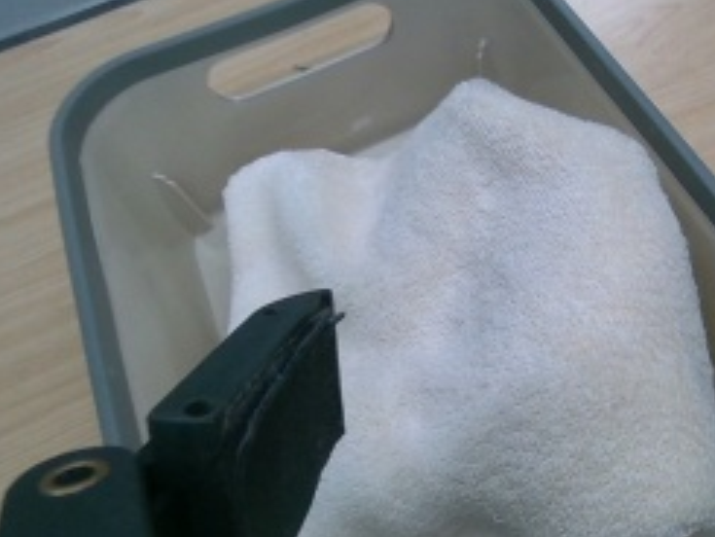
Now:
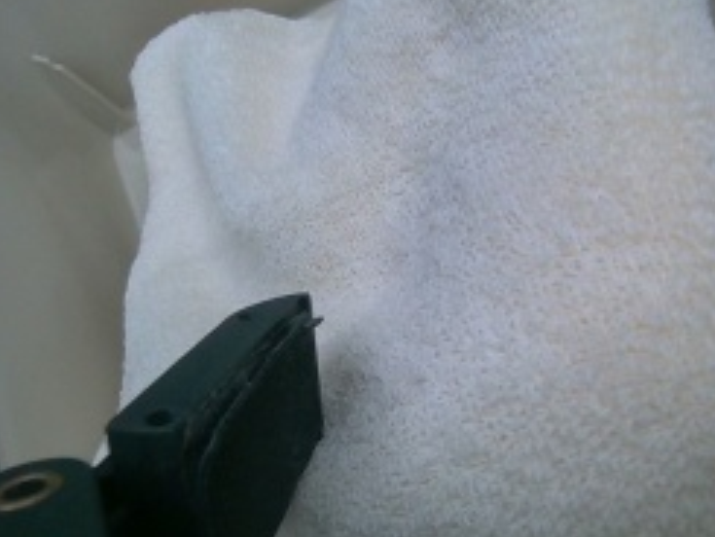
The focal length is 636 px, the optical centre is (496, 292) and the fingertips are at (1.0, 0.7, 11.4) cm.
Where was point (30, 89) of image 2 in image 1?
[148, 198]
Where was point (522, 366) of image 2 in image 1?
[549, 373]
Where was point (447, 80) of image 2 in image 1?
[491, 212]
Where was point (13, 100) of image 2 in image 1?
[138, 205]
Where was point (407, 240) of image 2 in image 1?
[462, 312]
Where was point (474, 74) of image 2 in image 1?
[510, 209]
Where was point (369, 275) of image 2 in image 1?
[433, 335]
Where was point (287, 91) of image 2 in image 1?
[358, 211]
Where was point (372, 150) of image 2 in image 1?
[437, 254]
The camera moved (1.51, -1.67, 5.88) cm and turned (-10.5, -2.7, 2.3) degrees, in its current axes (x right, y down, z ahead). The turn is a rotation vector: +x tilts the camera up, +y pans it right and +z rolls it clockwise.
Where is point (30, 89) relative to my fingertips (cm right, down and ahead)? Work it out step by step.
In image 1: (148, 198)
Lens distortion: small
Corrected for the turn = (148, 198) rotated by (10.5, 2.7, -2.3) degrees = (166, 92)
Disparity in x = 166 - 30 = 136 px
Pixels from centre = 166 - 496 = -330 px
Depth = (focal length * move right - pixels from centre * move ahead) / disparity = (636 * 1.51 - (-330) * 5.88) / 136 = (960.36 - (-1940.4)) / 136 = 2900.76 / 136 = 21.3 cm
Right of the camera: about -15.8 cm
Down from the camera: about -6.9 cm
From the fingertips = (right, down, depth) - fingertips = (-15.8, -6.9, 21.3) - (1.0, 0.7, 11.4) = (-16.8, -7.6, 9.9) cm
Between the fingers? no
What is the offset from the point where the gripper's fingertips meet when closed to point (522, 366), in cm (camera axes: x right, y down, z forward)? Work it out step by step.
In image 1: (549, 373)
Lens distortion: small
Corrected for the turn = (549, 373) rotated by (10.5, 2.7, -2.3) degrees = (580, 253)
Disparity in y = 253 - 366 = -113 px
Pixels from centre = 253 - 292 = -39 px
Depth = (focal length * move down - pixels from centre * move ahead) / disparity = (636 * (-1.67) - (-39) * 5.88) / (-113) = (-1062.12 - (-229.32)) / (-113) = -832.8 / (-113) = 7.4 cm
Right of the camera = (x - centre x) * depth / focal length = (522 - 496) * 7.4 / 636 = 0.3 cm
Down from the camera = (y - centre y) * depth / focal length = (366 - 292) * 7.4 / 636 = 0.9 cm
From the fingertips = (right, down, depth) - fingertips = (0.3, 0.9, 7.4) - (1.0, 0.7, 11.4) = (-0.7, 0.2, -4.0) cm
Between the fingers? maybe
